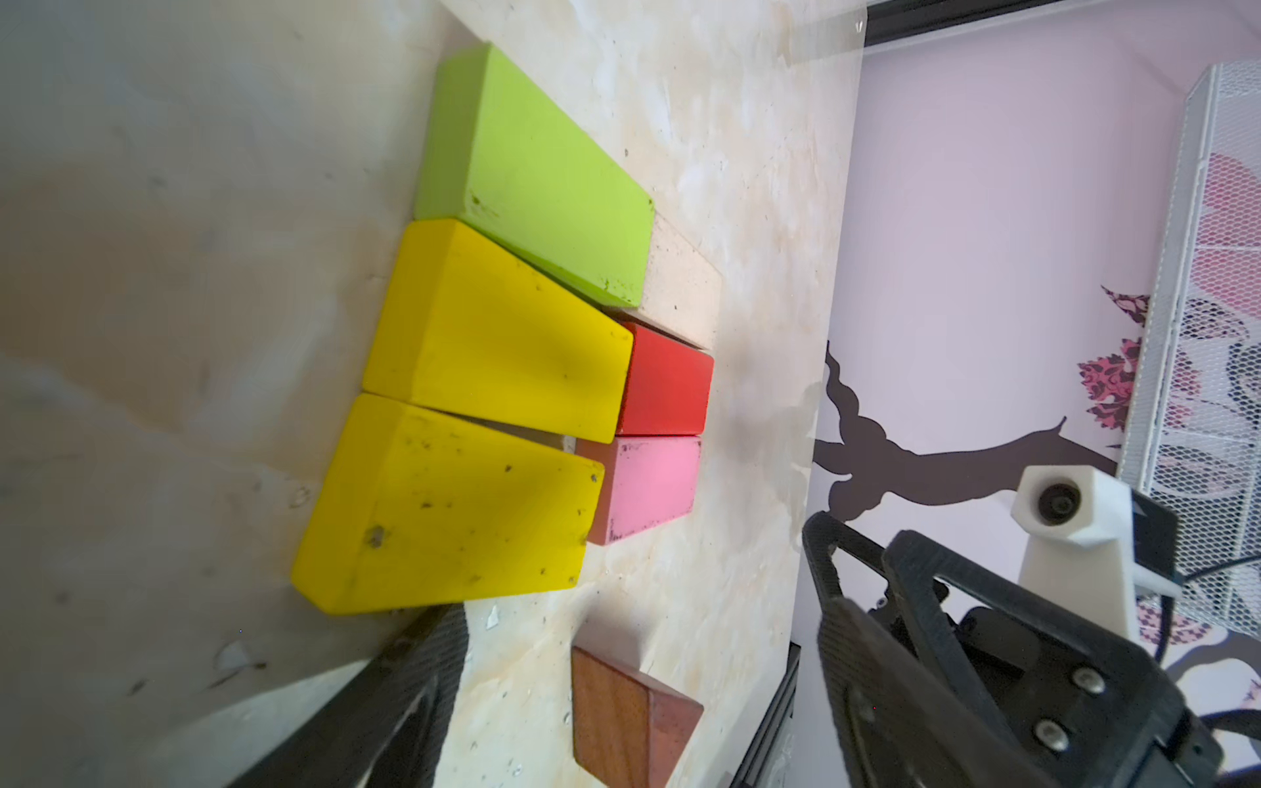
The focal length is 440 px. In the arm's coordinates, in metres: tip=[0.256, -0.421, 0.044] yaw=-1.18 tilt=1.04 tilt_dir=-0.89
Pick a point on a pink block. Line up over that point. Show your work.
Pink block: at (650, 466)
Going straight down, the gripper lands at: (563, 592)
Offset right in the picture ≈ 0.043 m
Offset up in the picture ≈ 0.015 m
Picture right, in the arm's axes = (cos(yaw), sin(yaw)) = (cos(-1.18), sin(-1.18)) = (0.381, -0.925)
Picture up, in the arm's axes = (-sin(yaw), cos(yaw)) = (0.925, 0.381)
Move = offset right × picture right + offset up × picture up = 0.043 × (0.381, -0.925) + 0.015 × (0.925, 0.381) = (0.030, -0.034) m
New position = tip + move = (0.256, -0.421) + (0.030, -0.034) = (0.286, -0.455) m
Length of the move = √(0.030² + (-0.034)²) = 0.045 m
Lined up to begin with (within 0.02 m)? 0.045 ≥ 0.02, so no
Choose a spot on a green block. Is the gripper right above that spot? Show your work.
Green block: at (519, 176)
Going straight down, the gripper lands at: (563, 592)
Offset right in the picture ≈ -0.008 m
Offset up in the picture ≈ 0.086 m
Picture right, in the arm's axes = (cos(yaw), sin(yaw)) = (cos(-1.18), sin(-1.18)) = (0.381, -0.925)
Picture up, in the arm's axes = (-sin(yaw), cos(yaw)) = (0.925, 0.381)
Move = offset right × picture right + offset up × picture up = -0.008 × (0.381, -0.925) + 0.086 × (0.925, 0.381) = (0.077, 0.040) m
New position = tip + move = (0.256, -0.421) + (0.077, 0.040) = (0.333, -0.381) m
Length of the move = √(0.077² + 0.040²) = 0.087 m
Lined up (within 0.02 m)? 0.087 ≥ 0.02, so no
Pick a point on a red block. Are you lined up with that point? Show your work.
Red block: at (672, 370)
Going straight down, the gripper lands at: (563, 592)
Offset right in the picture ≈ 0.056 m
Offset up in the picture ≈ 0.041 m
Picture right, in the arm's axes = (cos(yaw), sin(yaw)) = (cos(-1.18), sin(-1.18)) = (0.381, -0.925)
Picture up, in the arm's axes = (-sin(yaw), cos(yaw)) = (0.925, 0.381)
Move = offset right × picture right + offset up × picture up = 0.056 × (0.381, -0.925) + 0.041 × (0.925, 0.381) = (0.059, -0.036) m
New position = tip + move = (0.256, -0.421) + (0.059, -0.036) = (0.315, -0.457) m
Length of the move = √(0.059² + (-0.036)²) = 0.069 m
Lined up (within 0.02 m)? 0.069 ≥ 0.02, so no
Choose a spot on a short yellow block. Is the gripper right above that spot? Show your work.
Short yellow block: at (453, 510)
Going straight down, the gripper lands at: (563, 592)
Offset right in the picture ≈ -0.027 m
Offset up in the picture ≈ 0.033 m
Picture right, in the arm's axes = (cos(yaw), sin(yaw)) = (cos(-1.18), sin(-1.18)) = (0.381, -0.925)
Picture up, in the arm's axes = (-sin(yaw), cos(yaw)) = (0.925, 0.381)
Move = offset right × picture right + offset up × picture up = -0.027 × (0.381, -0.925) + 0.033 × (0.925, 0.381) = (0.020, 0.038) m
New position = tip + move = (0.256, -0.421) + (0.020, 0.038) = (0.276, -0.383) m
Length of the move = √(0.020² + 0.038²) = 0.043 m
Lined up (within 0.02 m)? 0.043 ≥ 0.02, so no
